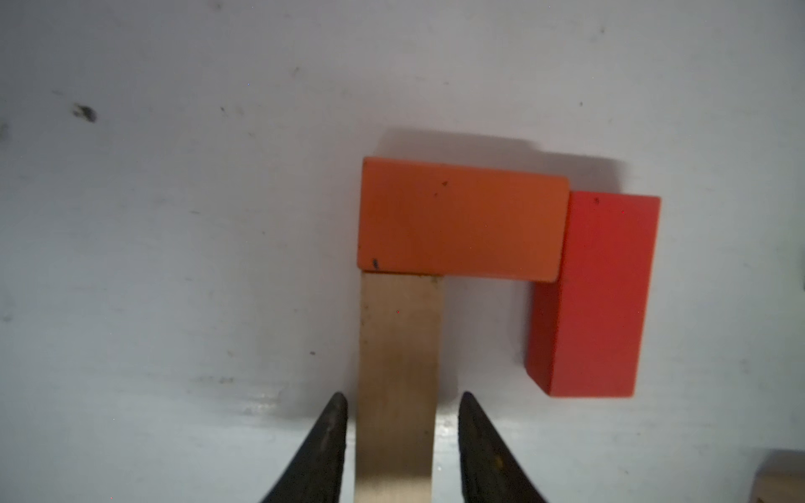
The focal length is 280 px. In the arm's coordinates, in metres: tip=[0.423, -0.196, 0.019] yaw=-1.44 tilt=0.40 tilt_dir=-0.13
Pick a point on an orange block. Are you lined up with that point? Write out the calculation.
Orange block: pixel (461, 220)
Spot straight below the gripper: (400, 405)
Gap right in the picture ≈ 0.016 m
Gap up in the picture ≈ 0.058 m
Picture right, in the arm's axes = (cos(yaw), sin(yaw)) = (cos(-1.44), sin(-1.44)) = (0.130, -0.991)
Picture up, in the arm's axes = (-sin(yaw), cos(yaw)) = (0.991, 0.130)
Move = gap right × picture right + gap up × picture up = 0.016 × (0.130, -0.991) + 0.058 × (0.991, 0.130) = (0.060, -0.008) m
Target = tip + move = (0.423, -0.196) + (0.060, -0.008) = (0.483, -0.204) m
Distance to move = √(0.060² + (-0.008)²) = 0.061 m
Lined up (within 0.02 m)? 0.061 ≥ 0.02, so no
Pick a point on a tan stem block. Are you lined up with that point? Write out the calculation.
Tan stem block: pixel (399, 370)
Spot straight below the gripper: (400, 405)
Gap right in the picture ≈ -0.002 m
Gap up in the picture ≈ 0.016 m
Picture right, in the arm's axes = (cos(yaw), sin(yaw)) = (cos(-1.44), sin(-1.44)) = (0.130, -0.991)
Picture up, in the arm's axes = (-sin(yaw), cos(yaw)) = (0.991, 0.130)
Move = gap right × picture right + gap up × picture up = -0.002 × (0.130, -0.991) + 0.016 × (0.991, 0.130) = (0.016, 0.004) m
Target = tip + move = (0.423, -0.196) + (0.016, 0.004) = (0.439, -0.192) m
Distance to move = √(0.016² + 0.004²) = 0.016 m
Lined up (within 0.02 m)? 0.016 < 0.02, so yes
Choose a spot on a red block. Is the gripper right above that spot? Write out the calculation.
Red block: pixel (592, 296)
Spot straight below the gripper: (400, 405)
Gap right in the picture ≈ 0.056 m
Gap up in the picture ≈ 0.037 m
Picture right, in the arm's axes = (cos(yaw), sin(yaw)) = (cos(-1.44), sin(-1.44)) = (0.130, -0.991)
Picture up, in the arm's axes = (-sin(yaw), cos(yaw)) = (0.991, 0.130)
Move = gap right × picture right + gap up × picture up = 0.056 × (0.130, -0.991) + 0.037 × (0.991, 0.130) = (0.044, -0.051) m
Target = tip + move = (0.423, -0.196) + (0.044, -0.051) = (0.467, -0.247) m
Distance to move = √(0.044² + (-0.051)²) = 0.067 m
Lined up (within 0.02 m)? 0.067 ≥ 0.02, so no
